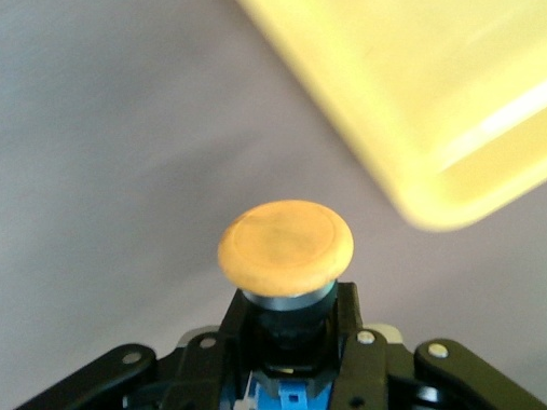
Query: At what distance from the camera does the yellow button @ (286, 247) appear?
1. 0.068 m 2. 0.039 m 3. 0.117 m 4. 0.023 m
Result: 3. 0.117 m
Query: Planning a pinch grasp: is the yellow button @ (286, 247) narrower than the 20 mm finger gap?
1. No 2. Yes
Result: 1. No
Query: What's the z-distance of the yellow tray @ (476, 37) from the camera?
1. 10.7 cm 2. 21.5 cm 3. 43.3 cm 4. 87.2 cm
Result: 2. 21.5 cm
